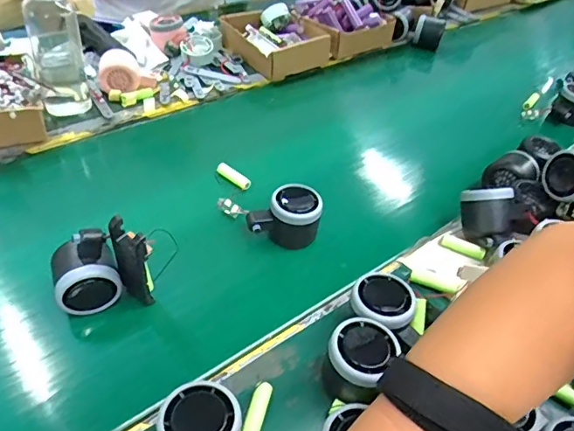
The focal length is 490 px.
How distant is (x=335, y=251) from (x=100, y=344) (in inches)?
38.13

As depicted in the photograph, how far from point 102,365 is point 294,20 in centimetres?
74.9

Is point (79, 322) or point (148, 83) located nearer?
point (79, 322)

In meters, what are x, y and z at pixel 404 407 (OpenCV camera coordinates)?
(0.065, 0.106, 0.269)

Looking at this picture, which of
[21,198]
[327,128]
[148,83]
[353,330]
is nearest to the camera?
[353,330]

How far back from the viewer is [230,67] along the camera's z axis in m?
0.88

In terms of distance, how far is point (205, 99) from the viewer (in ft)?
2.63

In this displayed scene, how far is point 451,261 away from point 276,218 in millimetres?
205

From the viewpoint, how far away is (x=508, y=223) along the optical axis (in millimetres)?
563

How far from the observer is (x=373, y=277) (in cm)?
46.2

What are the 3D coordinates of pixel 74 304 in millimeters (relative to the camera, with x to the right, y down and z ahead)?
(-199, 84, 460)

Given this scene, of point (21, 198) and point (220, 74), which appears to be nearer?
point (21, 198)

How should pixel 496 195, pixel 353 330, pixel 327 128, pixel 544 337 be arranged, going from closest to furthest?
pixel 544 337, pixel 353 330, pixel 496 195, pixel 327 128

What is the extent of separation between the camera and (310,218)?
1.784 feet

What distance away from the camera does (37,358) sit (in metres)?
0.47

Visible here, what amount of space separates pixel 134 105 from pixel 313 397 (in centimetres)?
53.0

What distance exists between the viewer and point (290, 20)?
0.97 meters

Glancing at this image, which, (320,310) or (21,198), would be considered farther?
(21,198)

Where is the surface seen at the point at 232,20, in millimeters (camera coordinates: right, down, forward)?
(-104, -375, 944)

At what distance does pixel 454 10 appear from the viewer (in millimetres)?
1327

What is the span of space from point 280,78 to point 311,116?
0.758 ft

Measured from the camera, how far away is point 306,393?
424mm

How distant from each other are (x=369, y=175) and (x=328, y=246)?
234mm
